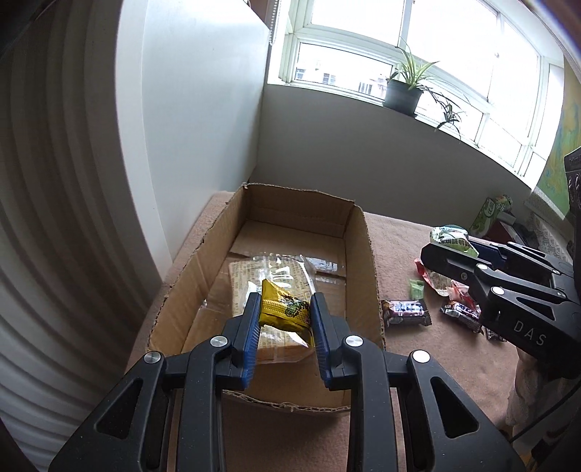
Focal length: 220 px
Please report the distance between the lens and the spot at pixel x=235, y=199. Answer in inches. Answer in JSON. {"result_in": 11.1}
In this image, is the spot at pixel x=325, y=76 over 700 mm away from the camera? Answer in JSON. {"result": true}
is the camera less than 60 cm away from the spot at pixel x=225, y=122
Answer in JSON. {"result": true}
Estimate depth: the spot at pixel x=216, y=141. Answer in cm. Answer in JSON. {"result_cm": 36.3}
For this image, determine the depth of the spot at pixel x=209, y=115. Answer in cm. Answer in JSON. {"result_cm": 29.9}
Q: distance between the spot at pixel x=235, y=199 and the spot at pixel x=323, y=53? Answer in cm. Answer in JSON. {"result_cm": 144.4}
